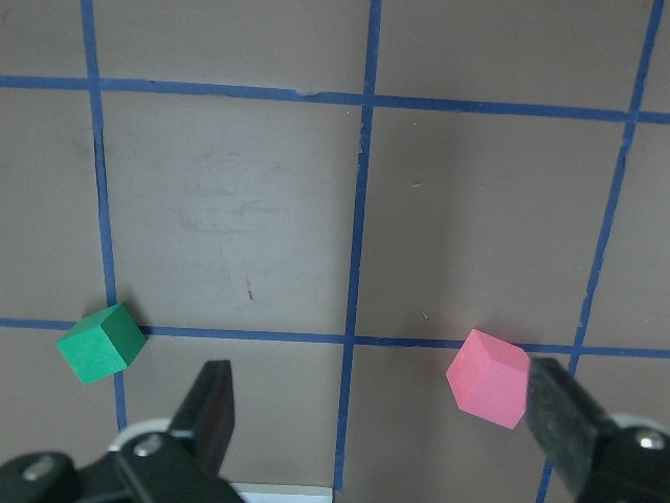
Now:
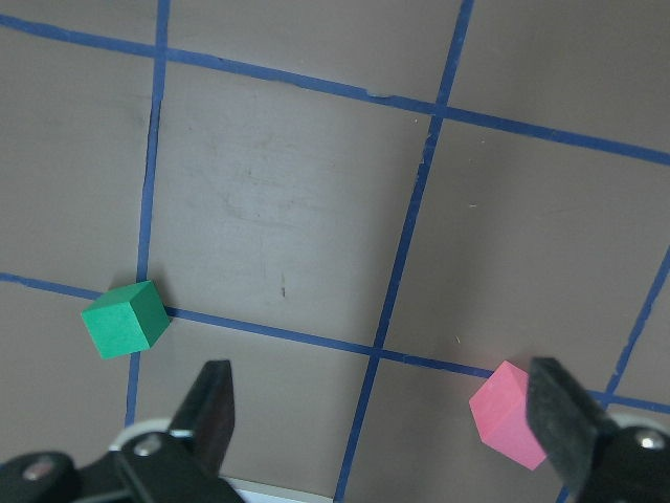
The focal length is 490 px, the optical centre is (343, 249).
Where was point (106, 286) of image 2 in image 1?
[78, 315]
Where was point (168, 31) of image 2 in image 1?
[97, 62]
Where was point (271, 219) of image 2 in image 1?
[226, 227]
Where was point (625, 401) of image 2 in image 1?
[594, 351]
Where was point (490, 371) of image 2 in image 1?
[460, 341]
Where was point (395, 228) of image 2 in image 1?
[346, 218]
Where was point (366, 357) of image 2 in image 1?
[341, 346]
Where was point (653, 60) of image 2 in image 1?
[561, 22]
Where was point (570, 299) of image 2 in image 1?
[523, 261]
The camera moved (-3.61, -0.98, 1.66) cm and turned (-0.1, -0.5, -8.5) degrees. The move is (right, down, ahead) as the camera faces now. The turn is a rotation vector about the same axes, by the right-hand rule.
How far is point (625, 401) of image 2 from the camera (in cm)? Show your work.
Same point in image 1: (594, 351)
Lens distortion: small
Without the rotation = (594, 351) rotated by (0.1, 0.5, 8.5) degrees = (581, 387)
Shift in x = 581 - 625 = -44 px
Pixels from centre = 581 - 343 = 238 px
Depth = (focal length × move right - pixels from centre × move ahead) / shift = (490 × (-3.61) - 238 × 1.66) / (-44) = (-1768.9 - 395.08) / (-44) = -2163.98 / (-44) = 49.2 cm
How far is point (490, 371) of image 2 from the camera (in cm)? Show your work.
Same point in image 1: (460, 341)
Lens distortion: small
Without the rotation = (460, 341) rotated by (0.1, 0.5, 8.5) degrees = (450, 357)
Shift in x = 450 - 490 = -40 px
Pixels from centre = 450 - 343 = 107 px
Depth = (focal length × move right - pixels from centre × move ahead) / shift = (490 × (-3.61) - 107 × 1.66) / (-40) = (-1768.9 - 177.62) / (-40) = -1946.52 / (-40) = 48.7 cm
